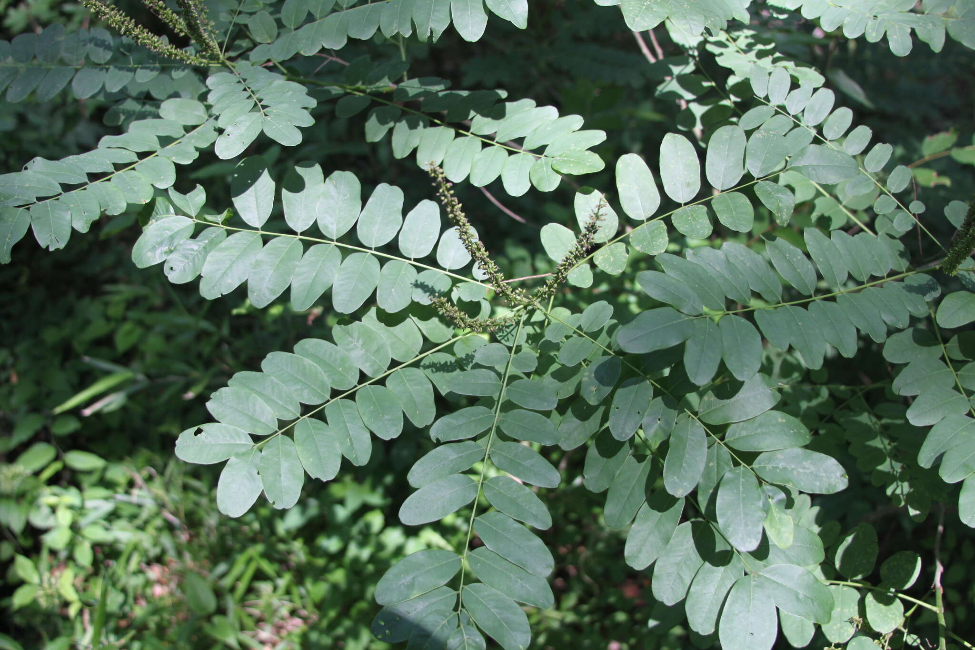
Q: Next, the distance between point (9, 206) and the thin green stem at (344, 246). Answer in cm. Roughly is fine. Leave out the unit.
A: 15
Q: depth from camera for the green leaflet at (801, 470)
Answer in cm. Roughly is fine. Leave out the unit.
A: 33
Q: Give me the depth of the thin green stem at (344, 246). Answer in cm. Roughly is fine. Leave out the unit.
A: 39
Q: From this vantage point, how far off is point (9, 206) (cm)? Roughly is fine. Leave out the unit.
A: 35
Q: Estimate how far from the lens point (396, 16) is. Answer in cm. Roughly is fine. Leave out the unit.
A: 39
